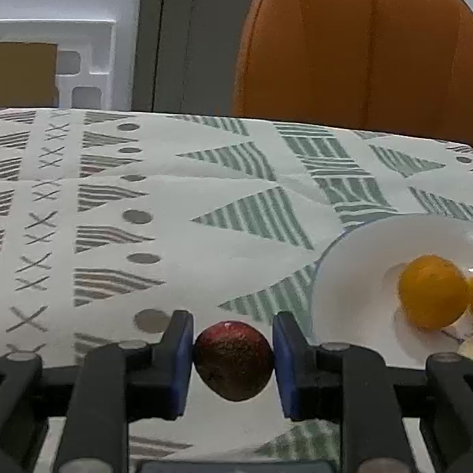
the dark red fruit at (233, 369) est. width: 2.2cm
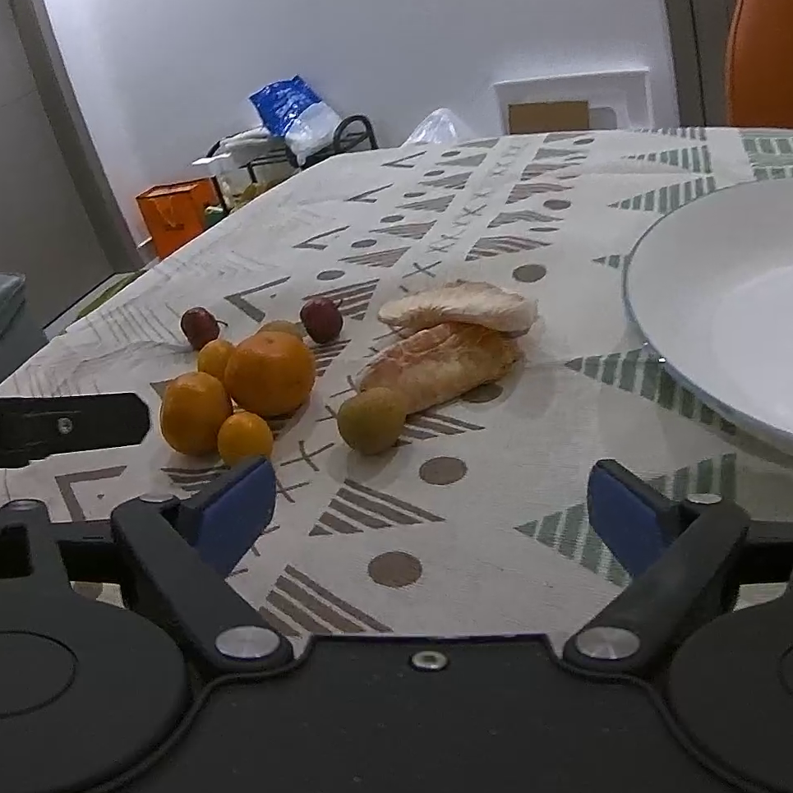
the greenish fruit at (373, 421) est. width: 2.8cm
